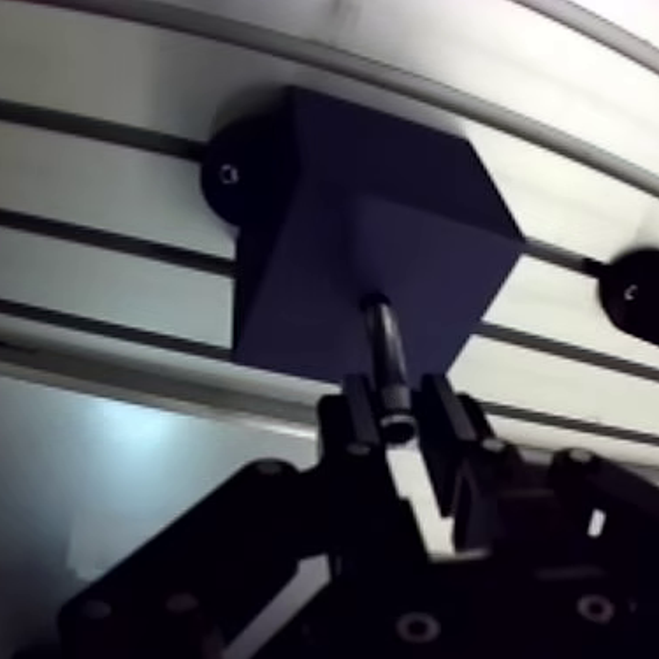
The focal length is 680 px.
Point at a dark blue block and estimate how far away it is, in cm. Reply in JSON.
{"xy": [364, 245], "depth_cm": 19.7}
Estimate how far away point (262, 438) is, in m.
0.35
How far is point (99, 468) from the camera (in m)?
0.36
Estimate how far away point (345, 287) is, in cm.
20.7
